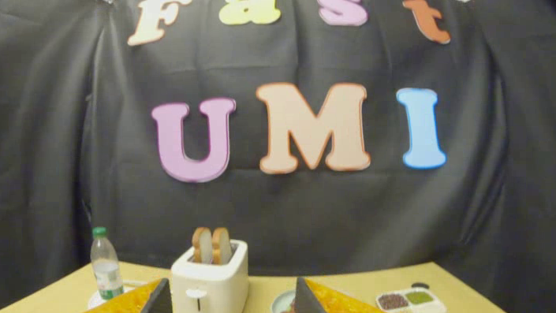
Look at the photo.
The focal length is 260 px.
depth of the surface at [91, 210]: 0.81 meters
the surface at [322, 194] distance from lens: 0.82 meters
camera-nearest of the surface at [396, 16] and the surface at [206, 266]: the surface at [206, 266]
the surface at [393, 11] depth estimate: 0.84 meters
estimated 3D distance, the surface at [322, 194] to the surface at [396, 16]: 0.89 meters
